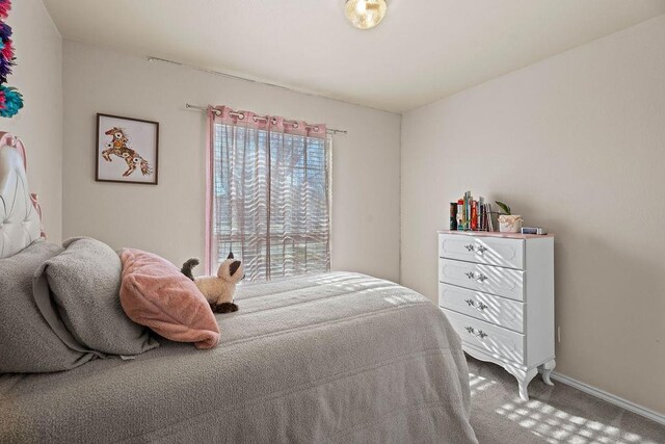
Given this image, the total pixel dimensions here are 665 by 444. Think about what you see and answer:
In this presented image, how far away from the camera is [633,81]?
6.89 ft

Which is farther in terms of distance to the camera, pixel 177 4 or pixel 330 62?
pixel 330 62

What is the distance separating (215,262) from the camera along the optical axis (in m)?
2.73

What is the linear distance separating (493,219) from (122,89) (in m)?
3.33

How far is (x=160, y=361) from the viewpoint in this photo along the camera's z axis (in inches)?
42.3

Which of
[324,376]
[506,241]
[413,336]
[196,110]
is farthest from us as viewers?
[196,110]

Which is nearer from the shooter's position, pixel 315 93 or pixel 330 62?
pixel 330 62

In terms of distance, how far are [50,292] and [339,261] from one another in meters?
2.69

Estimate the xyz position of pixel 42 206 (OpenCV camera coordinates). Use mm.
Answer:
(-1773, -95, 1895)

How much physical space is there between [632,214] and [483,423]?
5.62 feet

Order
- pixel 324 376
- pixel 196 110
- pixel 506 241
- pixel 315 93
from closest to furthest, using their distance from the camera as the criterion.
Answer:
1. pixel 324 376
2. pixel 506 241
3. pixel 196 110
4. pixel 315 93

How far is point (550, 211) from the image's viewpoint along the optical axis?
8.33ft

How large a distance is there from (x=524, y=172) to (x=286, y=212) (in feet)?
7.18

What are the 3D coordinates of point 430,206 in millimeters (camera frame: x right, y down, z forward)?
(1119, -178, 3535)

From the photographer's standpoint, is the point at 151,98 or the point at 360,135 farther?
the point at 360,135

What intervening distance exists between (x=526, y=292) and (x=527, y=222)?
0.76 meters

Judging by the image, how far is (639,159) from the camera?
2.08 metres

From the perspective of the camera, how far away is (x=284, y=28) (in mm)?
2135

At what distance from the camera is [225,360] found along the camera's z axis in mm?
1123

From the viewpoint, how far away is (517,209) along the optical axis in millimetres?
2752

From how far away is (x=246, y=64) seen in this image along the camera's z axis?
265 cm

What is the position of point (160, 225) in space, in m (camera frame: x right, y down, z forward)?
(-1.43, 0.03, 2.58)

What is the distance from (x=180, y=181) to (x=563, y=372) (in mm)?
3500
